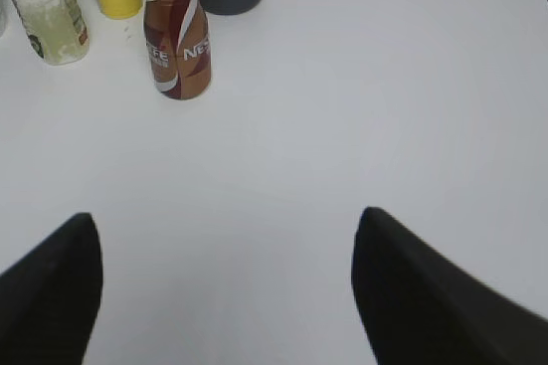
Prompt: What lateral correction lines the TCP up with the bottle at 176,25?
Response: 37 millimeters to the left.

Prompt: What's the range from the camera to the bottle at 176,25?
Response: Approximately 390 millimeters.

